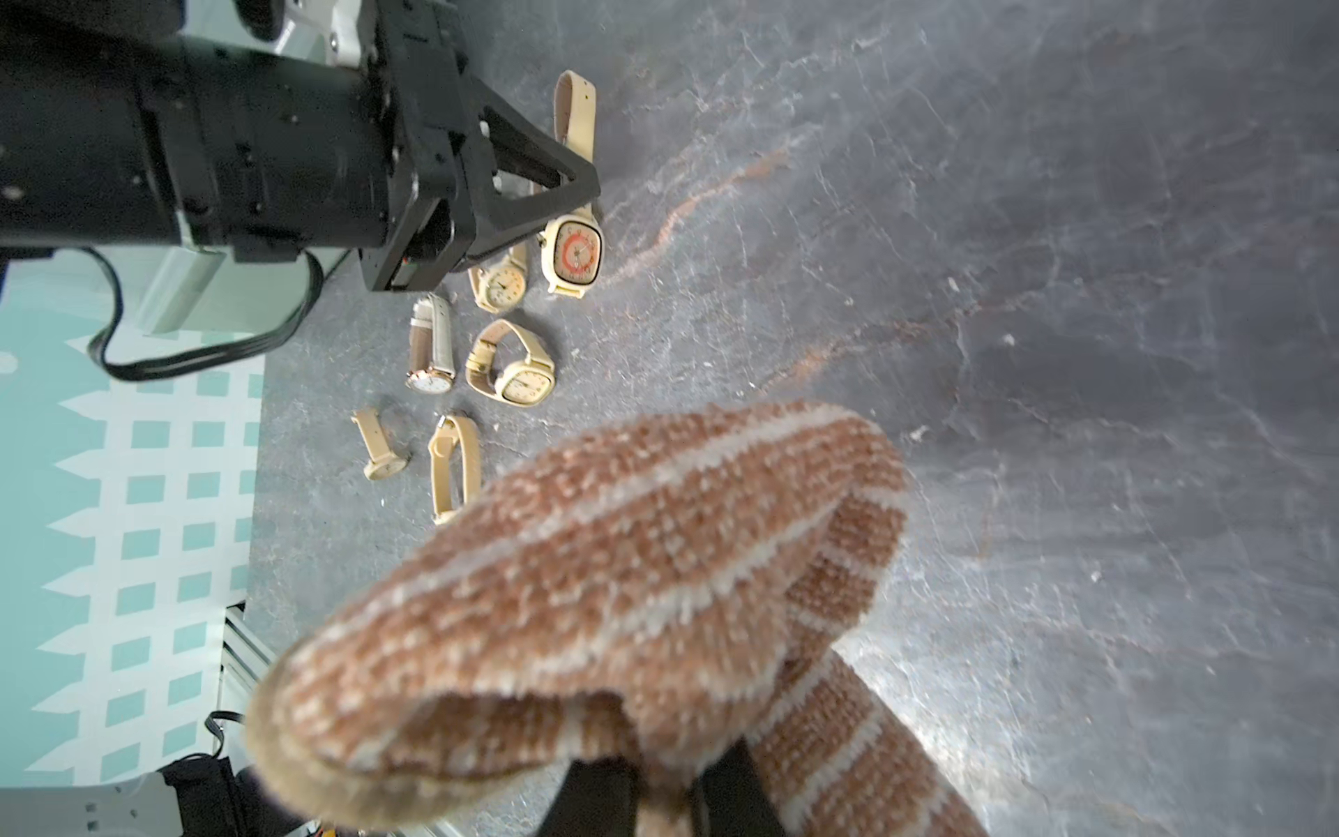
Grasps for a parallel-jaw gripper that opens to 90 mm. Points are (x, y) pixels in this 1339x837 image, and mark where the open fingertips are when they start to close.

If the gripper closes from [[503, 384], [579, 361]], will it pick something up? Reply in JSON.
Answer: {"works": true}

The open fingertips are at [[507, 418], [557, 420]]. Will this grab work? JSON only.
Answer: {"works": false, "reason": "slips"}

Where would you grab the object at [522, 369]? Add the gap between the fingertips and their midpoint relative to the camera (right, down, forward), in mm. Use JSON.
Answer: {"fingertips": [[525, 301], [531, 434]], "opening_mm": 87, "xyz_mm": [-90, -26, 323]}

